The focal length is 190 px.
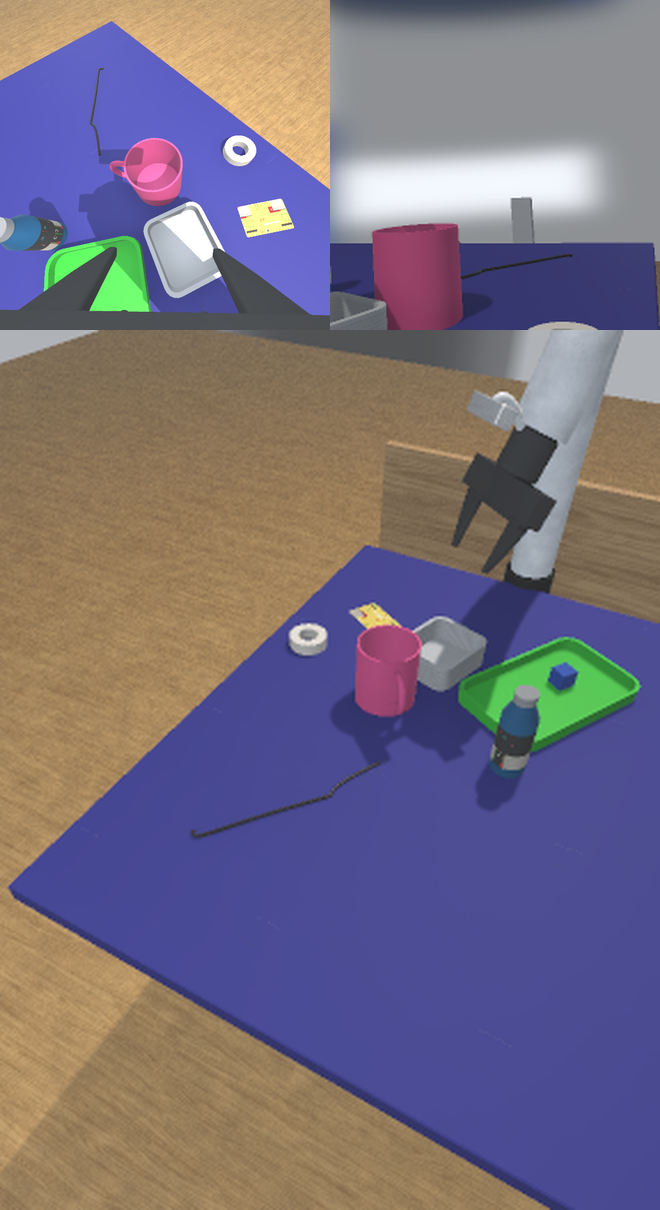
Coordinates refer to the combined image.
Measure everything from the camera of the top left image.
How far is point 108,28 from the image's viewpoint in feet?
1.961

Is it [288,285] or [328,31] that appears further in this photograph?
[328,31]

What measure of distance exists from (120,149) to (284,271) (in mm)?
376

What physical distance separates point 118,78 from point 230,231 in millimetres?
455

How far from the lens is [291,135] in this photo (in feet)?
4.440

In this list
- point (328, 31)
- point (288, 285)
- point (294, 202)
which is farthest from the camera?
point (328, 31)

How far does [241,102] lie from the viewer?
58.78 inches

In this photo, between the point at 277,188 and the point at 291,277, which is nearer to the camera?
the point at 291,277

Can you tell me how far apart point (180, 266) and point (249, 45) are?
6.724ft

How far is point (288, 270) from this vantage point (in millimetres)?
312

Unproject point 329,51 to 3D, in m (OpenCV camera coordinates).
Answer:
(1.438, -0.990, 1.667)

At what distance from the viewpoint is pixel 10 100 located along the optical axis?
49.7cm

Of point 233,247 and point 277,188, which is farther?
point 277,188

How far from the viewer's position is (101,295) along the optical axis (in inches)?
12.17

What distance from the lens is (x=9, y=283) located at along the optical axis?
12.84 inches

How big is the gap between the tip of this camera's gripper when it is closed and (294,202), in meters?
0.312

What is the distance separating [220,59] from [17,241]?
6.270 feet

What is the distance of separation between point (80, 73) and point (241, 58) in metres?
1.639

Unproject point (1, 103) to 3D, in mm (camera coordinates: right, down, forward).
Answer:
(-422, -158, 493)

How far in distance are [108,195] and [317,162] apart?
1429 millimetres

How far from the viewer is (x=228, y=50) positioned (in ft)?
5.700

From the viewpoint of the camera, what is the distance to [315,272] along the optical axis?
0.309 metres

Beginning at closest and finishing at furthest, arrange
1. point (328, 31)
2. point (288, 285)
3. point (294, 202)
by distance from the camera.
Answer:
point (288, 285) → point (294, 202) → point (328, 31)

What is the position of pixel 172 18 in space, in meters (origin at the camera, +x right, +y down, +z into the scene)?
(0.076, -1.516, 1.977)

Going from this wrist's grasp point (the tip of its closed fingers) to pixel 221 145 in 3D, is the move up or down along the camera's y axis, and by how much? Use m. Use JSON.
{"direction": "up", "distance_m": 0.115}

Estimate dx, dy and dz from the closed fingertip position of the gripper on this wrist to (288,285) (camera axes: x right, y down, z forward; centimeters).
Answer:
(19.8, 12.0, 14.6)

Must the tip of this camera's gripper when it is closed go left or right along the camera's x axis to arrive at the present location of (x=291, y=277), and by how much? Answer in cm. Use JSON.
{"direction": "right", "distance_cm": 20.4}
